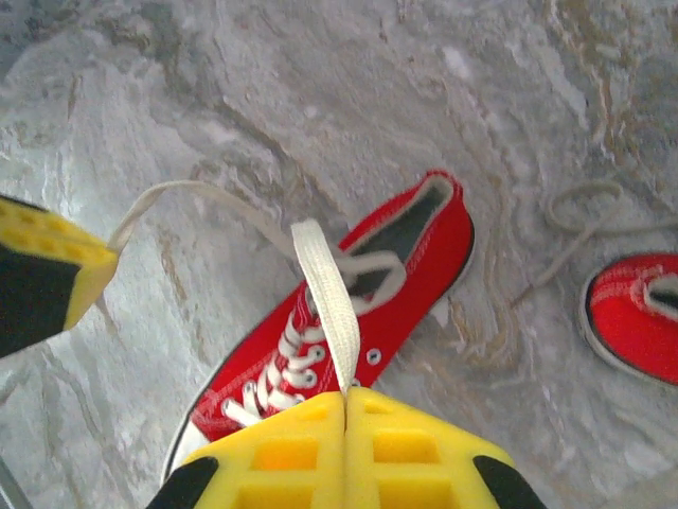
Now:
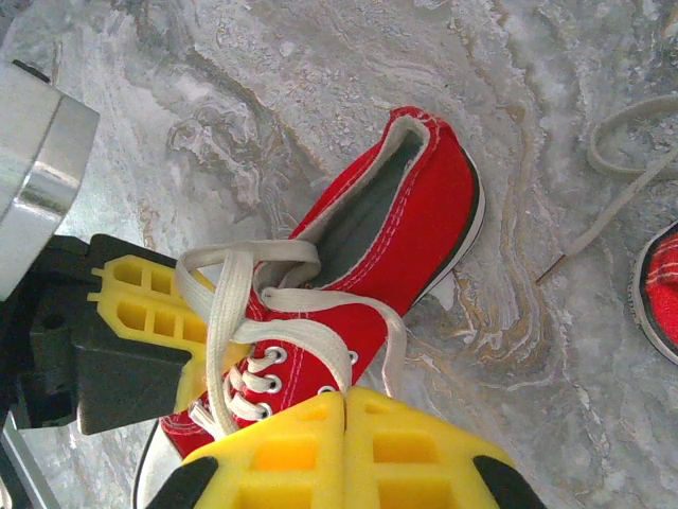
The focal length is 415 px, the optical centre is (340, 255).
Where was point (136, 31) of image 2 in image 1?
[164, 77]
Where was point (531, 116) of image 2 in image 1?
[505, 184]
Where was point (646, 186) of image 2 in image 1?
[585, 240]
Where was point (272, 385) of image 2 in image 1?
[309, 379]
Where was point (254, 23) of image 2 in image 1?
[281, 88]
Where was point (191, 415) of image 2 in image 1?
[223, 408]
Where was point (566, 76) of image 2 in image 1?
[530, 160]
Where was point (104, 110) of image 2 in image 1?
[125, 142]
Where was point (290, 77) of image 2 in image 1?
[313, 135]
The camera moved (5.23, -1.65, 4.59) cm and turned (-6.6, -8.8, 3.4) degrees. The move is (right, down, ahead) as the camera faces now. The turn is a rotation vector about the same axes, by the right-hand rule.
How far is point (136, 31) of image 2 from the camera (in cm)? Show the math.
Match in image 1: (164, 77)
Lens distortion: small
Corrected for the turn = (164, 77) rotated by (6.6, 8.8, -3.4) degrees = (216, 38)
Parallax in x = 216 - 136 = 80 px
Pixels from centre = 216 - 340 = -124 px
Depth = (focal length · move right - pixels from centre · move ahead) / parallax = (415 · 5.23 - (-124) · 4.59) / 80 = (2170.45 - (-569.16)) / 80 = 2739.61 / 80 = 34.2 cm
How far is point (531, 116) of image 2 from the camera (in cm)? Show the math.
Match in image 1: (505, 184)
Lens distortion: small
Corrected for the turn = (505, 184) rotated by (6.6, 8.8, -3.4) degrees = (584, 113)
Parallax in x = 584 - 531 = 53 px
Pixels from centre = 584 - 340 = 244 px
Depth = (focal length · move right - pixels from centre · move ahead) / parallax = (415 · 5.23 - 244 · 4.59) / 53 = (2170.45 - 1119.96) / 53 = 1050.49 / 53 = 19.8 cm
